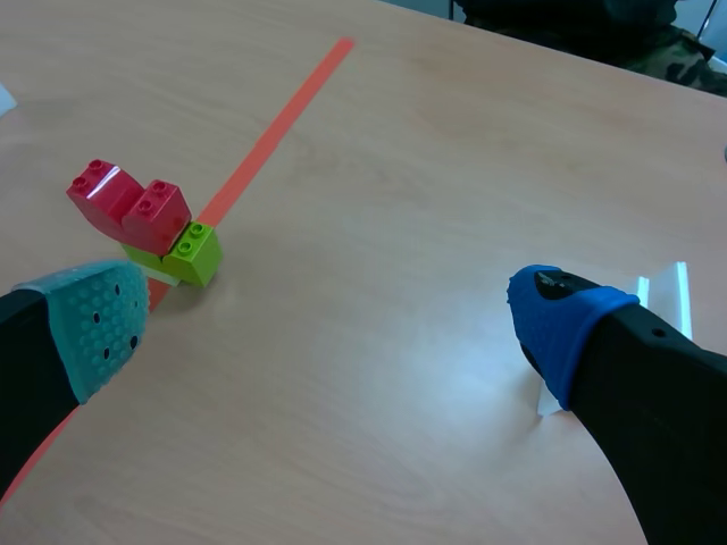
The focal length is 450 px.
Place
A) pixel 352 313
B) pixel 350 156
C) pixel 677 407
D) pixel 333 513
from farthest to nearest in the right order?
pixel 350 156
pixel 352 313
pixel 333 513
pixel 677 407

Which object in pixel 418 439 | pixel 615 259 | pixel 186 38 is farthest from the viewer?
pixel 186 38

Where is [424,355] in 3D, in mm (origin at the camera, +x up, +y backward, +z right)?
(-67, -349, 42)

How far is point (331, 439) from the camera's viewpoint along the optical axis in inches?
12.37

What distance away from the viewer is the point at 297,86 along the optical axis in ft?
1.628

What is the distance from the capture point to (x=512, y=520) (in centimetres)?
29.7

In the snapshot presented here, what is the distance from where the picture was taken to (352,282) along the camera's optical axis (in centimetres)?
37.7

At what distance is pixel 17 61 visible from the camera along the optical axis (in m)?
0.496

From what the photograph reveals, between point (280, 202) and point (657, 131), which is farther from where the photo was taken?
point (657, 131)

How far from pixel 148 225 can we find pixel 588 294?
0.902 ft

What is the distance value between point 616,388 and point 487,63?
1.772 ft

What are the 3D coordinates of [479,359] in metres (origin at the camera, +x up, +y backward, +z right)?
(-0.070, -0.350, 0.086)

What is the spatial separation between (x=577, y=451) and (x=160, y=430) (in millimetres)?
299

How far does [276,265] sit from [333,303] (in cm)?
6.1

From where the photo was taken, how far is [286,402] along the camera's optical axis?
0.325m

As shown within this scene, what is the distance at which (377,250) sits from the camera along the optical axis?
15.51 inches

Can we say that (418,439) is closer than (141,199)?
No

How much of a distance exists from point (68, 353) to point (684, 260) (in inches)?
18.67

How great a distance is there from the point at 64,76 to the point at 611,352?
605mm

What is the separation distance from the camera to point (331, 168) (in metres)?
0.438

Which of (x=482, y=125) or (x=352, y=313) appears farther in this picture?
(x=482, y=125)

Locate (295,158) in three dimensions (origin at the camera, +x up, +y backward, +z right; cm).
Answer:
(11.2, -44.3, -7.4)

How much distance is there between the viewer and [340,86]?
50.0 cm
